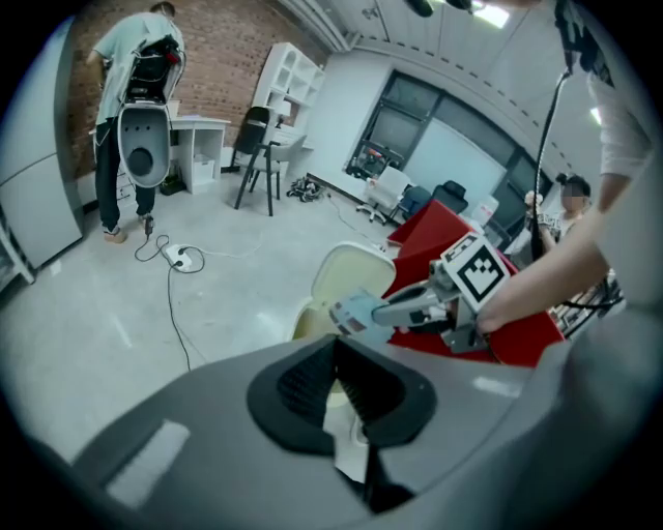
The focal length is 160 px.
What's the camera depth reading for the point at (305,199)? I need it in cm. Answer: roughly 191.3 cm
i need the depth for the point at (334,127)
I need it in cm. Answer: roughly 225.8 cm
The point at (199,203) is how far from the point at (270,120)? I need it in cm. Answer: roughly 143.3 cm
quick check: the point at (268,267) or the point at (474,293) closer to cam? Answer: the point at (474,293)
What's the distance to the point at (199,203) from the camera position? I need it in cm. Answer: roughly 115.0 cm
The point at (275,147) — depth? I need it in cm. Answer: roughly 101.1 cm
